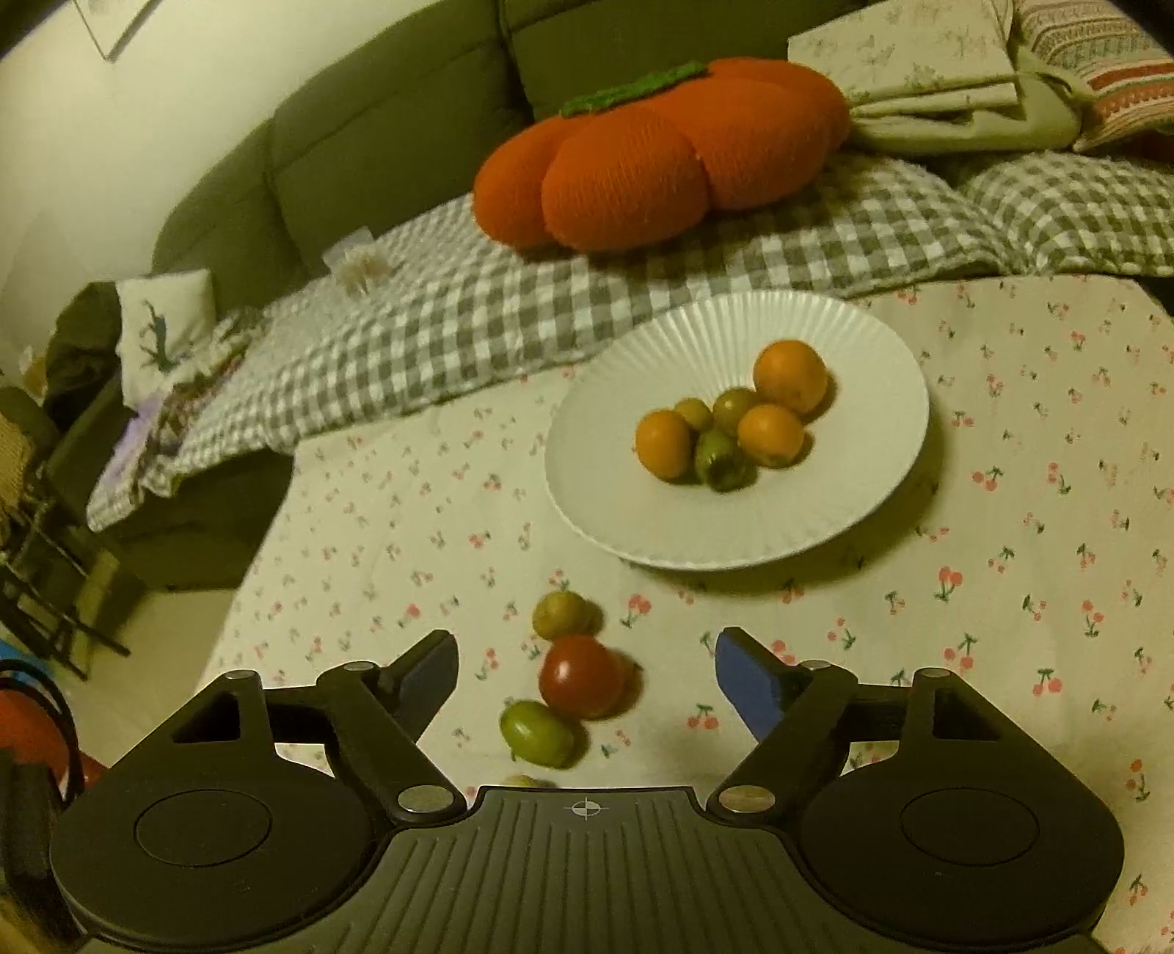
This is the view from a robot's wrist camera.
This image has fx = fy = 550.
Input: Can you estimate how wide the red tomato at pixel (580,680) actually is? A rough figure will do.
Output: 4 centimeters
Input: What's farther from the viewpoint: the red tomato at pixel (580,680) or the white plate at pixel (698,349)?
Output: the white plate
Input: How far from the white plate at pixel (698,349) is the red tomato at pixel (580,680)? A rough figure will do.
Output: 22 centimeters
